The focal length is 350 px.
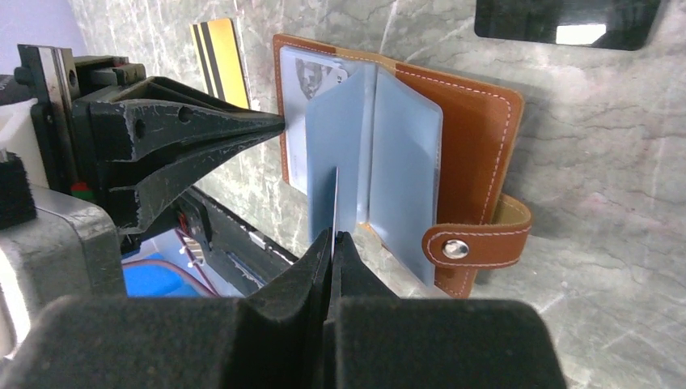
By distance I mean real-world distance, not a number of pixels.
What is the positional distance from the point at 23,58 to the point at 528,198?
19.3 centimetres

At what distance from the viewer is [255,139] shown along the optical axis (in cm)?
21.1

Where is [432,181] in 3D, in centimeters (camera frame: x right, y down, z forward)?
(3.3, -0.4, 14.0)

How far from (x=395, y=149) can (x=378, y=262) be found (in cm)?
9.7

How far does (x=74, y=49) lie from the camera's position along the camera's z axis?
57.9cm

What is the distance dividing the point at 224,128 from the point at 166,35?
0.707ft

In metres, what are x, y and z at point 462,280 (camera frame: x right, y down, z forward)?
(0.053, 0.041, 0.166)

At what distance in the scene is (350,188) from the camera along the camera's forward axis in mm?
179

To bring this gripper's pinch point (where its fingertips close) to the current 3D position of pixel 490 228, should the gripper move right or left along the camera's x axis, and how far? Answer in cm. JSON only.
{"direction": "right", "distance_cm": 5.6}

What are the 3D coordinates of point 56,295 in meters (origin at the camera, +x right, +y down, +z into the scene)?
(-0.071, 0.025, 0.084)

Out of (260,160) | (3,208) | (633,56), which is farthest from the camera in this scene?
(260,160)

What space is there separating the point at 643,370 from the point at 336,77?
7.16 inches

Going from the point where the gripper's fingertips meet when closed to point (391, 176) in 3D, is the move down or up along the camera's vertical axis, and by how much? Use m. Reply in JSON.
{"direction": "up", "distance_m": 0.026}

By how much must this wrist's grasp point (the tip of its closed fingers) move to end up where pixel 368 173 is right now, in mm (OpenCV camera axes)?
(15, -28, 30)

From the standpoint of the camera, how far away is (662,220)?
0.373 ft

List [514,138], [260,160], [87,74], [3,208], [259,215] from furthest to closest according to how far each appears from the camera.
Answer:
1. [259,215]
2. [260,160]
3. [87,74]
4. [514,138]
5. [3,208]

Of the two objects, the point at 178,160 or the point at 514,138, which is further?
the point at 178,160

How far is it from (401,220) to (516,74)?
78mm

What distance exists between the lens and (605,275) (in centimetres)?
13.3

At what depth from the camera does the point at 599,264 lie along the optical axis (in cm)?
13.3

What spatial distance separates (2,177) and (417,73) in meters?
0.134

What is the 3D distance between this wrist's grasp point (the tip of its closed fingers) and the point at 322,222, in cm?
2.1

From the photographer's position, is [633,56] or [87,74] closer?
[633,56]

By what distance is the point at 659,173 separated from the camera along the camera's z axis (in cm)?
11.0

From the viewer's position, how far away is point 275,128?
223mm

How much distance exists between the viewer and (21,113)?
11.2 centimetres

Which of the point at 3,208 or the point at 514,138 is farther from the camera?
the point at 514,138
